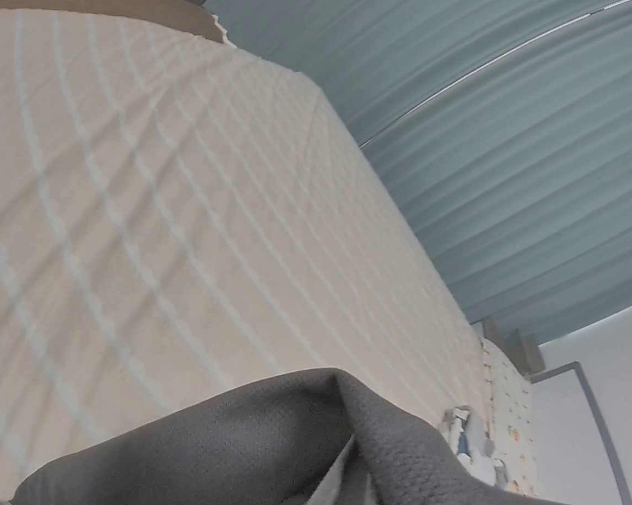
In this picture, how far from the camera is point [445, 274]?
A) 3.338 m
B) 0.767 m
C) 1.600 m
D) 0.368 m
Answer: C
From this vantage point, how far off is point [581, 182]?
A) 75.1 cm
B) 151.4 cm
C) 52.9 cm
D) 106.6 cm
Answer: D
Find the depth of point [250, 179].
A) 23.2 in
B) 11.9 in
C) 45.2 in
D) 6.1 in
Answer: A
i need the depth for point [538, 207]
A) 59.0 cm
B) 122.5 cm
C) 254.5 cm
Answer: B
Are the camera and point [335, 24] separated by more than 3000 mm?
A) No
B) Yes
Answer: A
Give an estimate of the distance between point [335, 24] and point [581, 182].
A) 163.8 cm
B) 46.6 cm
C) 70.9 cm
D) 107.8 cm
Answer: A
